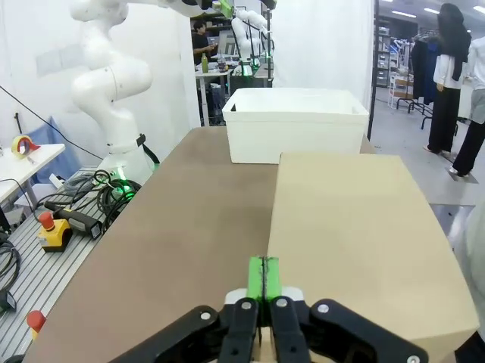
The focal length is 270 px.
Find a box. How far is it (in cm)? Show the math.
Location: (271, 121)
Endpoints: (227, 126), (367, 126)
Size in pixels = 367 - 227 = 140 px
Actual size ≈ 33.4 cm
Depth = focal length × actual size / size in pixels = 270 × 33.4 / 140 = 64.4 cm
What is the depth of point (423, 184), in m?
2.150
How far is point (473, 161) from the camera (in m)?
2.003
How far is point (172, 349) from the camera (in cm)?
8.1
